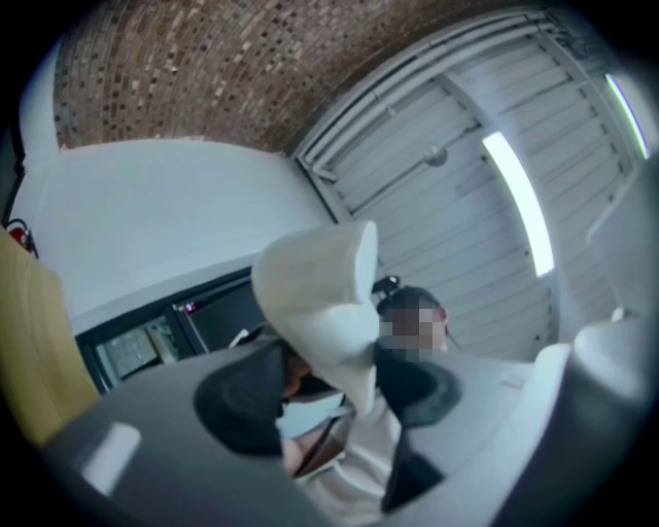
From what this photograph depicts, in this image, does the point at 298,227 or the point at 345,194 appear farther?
the point at 345,194

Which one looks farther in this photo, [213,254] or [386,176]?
[386,176]

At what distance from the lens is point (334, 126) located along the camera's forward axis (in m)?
1.220

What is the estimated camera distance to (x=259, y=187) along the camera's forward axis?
1131 millimetres

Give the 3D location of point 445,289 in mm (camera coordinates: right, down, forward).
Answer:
(1263, 297, 1472)

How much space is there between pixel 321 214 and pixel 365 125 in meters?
0.985

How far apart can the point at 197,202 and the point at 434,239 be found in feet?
6.500

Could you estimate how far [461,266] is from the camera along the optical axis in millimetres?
1314

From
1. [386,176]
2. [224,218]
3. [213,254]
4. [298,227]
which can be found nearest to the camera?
[213,254]

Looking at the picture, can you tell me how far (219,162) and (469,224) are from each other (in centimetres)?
225.1

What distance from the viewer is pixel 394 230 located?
1611mm

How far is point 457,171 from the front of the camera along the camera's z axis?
1083 mm

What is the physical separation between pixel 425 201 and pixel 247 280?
1.757 meters

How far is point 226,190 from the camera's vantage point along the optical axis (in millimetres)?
886

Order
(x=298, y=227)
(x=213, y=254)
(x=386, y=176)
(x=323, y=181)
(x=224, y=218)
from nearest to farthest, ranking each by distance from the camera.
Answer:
(x=213, y=254) < (x=224, y=218) < (x=298, y=227) < (x=386, y=176) < (x=323, y=181)

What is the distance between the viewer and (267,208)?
1.102 m

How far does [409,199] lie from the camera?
1430 millimetres

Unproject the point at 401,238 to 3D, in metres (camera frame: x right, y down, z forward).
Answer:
(0.767, -0.273, 1.601)

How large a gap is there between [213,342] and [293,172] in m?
1.839

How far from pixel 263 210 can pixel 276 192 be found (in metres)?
0.294

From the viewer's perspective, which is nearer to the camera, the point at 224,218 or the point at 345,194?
the point at 224,218

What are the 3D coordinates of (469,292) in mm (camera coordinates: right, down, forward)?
(1485, 322, 1325)

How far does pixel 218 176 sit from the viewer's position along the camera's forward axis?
87.8 cm
